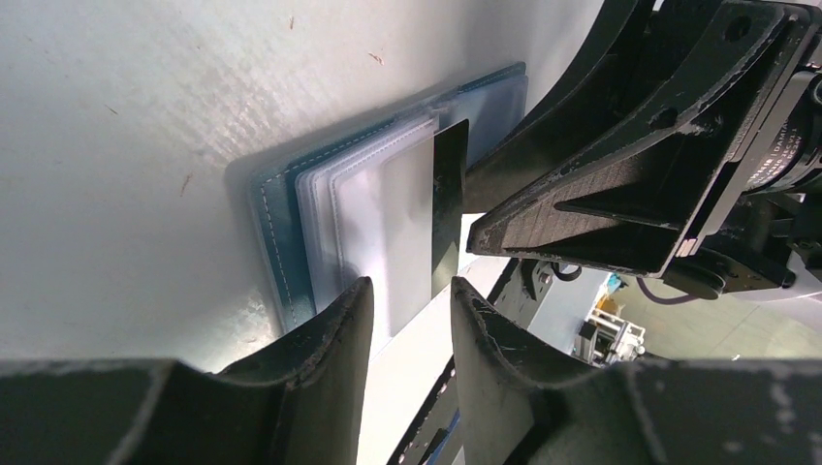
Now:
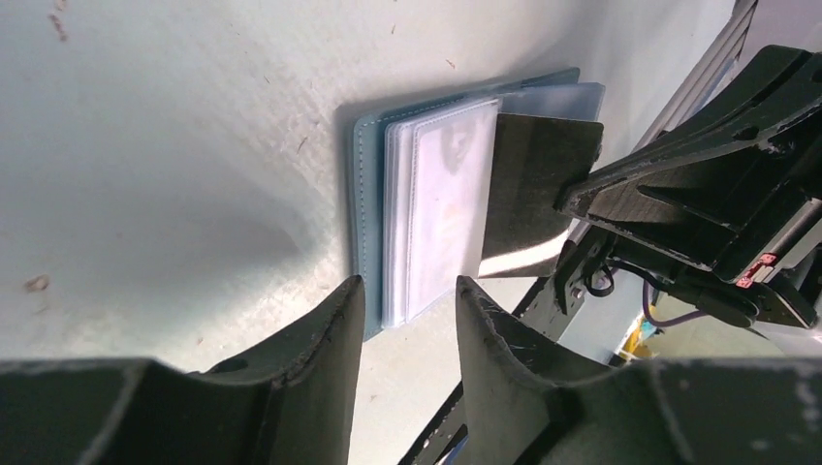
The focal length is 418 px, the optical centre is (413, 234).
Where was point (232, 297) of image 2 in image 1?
hidden
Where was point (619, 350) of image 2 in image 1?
[589, 316]
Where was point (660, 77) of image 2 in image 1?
hidden
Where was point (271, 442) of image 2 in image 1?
on the gripper
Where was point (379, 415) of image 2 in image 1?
hidden
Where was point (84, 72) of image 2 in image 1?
out of view
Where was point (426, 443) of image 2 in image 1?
[401, 458]
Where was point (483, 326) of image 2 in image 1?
on the gripper
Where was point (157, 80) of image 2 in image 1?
out of view
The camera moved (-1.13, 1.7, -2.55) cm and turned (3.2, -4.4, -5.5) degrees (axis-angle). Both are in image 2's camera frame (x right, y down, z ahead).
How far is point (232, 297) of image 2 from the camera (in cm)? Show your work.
Same point in image 1: hidden, so can't triangulate
Depth ~ 13.5 cm
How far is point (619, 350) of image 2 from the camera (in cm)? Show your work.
Same point in image 1: (589, 316)
Lens distortion: small
Corrected for the turn = (589, 316) rotated by (-3.2, 4.4, 5.5) degrees = (621, 363)
Disparity in y = 363 - 350 = 13 px
Pixels from centre = 363 - 234 = 129 px
Depth = (focal length * move down - pixels from centre * move ahead) / disparity = (418 * 1.7 - 129 * (-2.55)) / 13 = (710.6 - (-328.95)) / 13 = 1039.55 / 13 = 80.0 cm
